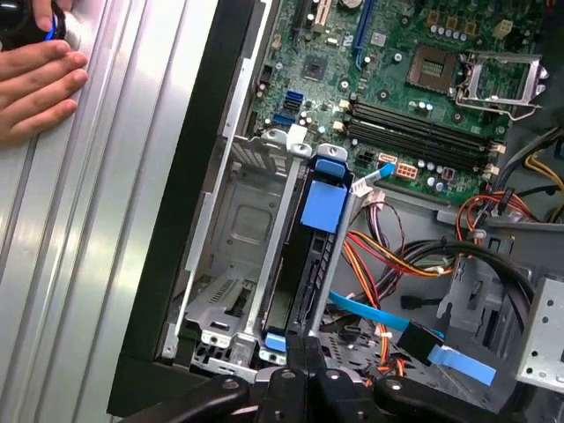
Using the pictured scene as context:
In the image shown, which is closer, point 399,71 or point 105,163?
point 399,71

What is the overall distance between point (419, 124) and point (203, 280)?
0.848 ft

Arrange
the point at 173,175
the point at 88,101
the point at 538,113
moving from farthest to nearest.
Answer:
the point at 88,101 > the point at 538,113 > the point at 173,175

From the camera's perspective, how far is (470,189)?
340 mm

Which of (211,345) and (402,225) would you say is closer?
(211,345)

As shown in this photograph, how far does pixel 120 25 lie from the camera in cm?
36.1

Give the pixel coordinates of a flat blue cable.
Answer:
[441,348]

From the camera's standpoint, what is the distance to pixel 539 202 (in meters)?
0.35

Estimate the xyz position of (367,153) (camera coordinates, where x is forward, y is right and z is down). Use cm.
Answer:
(33.1, 8.1, -5.9)

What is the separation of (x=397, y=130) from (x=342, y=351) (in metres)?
0.21

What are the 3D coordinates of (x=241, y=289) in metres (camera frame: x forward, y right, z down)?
(0.313, -0.037, 0.066)

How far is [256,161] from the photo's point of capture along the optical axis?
305 millimetres

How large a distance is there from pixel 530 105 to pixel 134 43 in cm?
39.1

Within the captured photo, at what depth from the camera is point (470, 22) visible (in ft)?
1.10

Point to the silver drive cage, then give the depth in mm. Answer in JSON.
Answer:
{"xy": [233, 220], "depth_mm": 359}

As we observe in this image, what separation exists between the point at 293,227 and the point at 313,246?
0.65 inches

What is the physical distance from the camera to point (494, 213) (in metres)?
0.32

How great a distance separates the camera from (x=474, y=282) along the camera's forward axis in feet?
0.99

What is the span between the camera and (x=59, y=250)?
367mm
